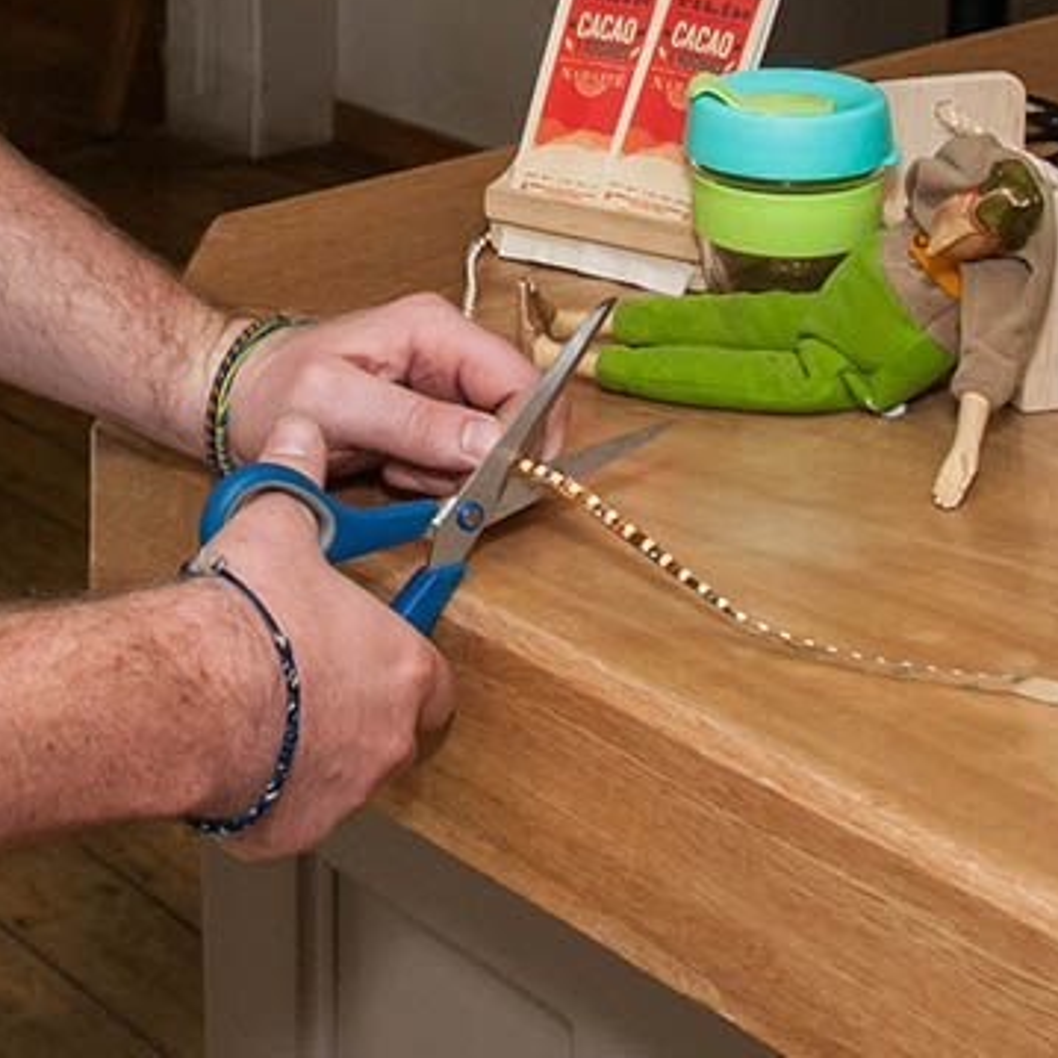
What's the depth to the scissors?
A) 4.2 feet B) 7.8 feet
A)
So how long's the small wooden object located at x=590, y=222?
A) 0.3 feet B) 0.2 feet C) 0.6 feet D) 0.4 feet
A)
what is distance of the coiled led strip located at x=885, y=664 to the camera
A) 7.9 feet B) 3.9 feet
B)
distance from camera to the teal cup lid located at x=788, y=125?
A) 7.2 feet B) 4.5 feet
B)
